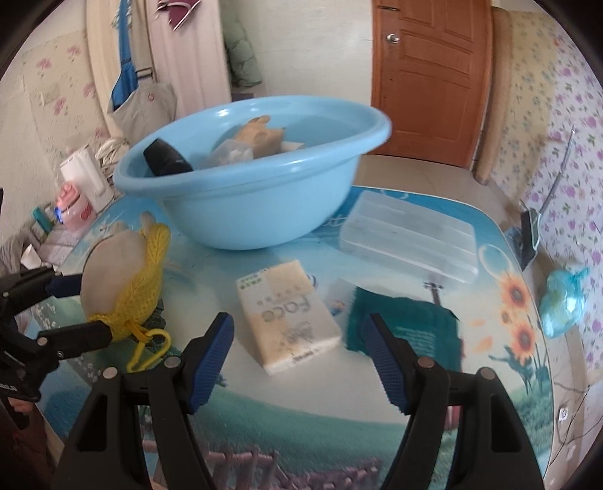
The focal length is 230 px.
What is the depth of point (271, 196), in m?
0.14
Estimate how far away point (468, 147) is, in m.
1.28
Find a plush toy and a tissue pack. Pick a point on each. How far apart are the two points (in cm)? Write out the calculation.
Plush toy: at (121, 287), depth ≈ 10.5 cm
Tissue pack: at (286, 313), depth ≈ 12.7 cm
Offset in the image plane ≈ 9.8 cm
Depth offset = 12.7 − 10.5 = 2.2 cm
Distance = √(offset in the image plane² + depth offset²) = √(9.8² + 2.2²) = 10.0 cm
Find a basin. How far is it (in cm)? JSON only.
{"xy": [245, 211], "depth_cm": 14.2}
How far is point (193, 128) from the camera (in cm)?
24.1
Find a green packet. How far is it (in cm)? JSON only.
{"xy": [411, 320], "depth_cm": 13.2}
